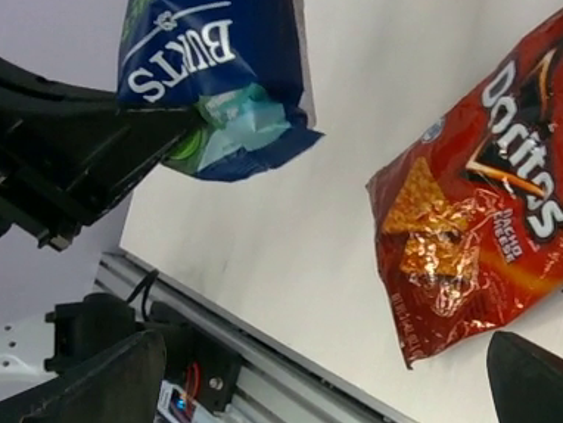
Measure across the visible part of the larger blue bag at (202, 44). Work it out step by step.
Real size ≈ 9.3 cm
Opposite edges: (119, 54), (302, 33)
Size in the image = √((302 - 119)² + (54 - 33)²) = 184 px
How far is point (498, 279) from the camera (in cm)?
36.1
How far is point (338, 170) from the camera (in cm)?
52.8
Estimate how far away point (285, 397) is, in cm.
53.0
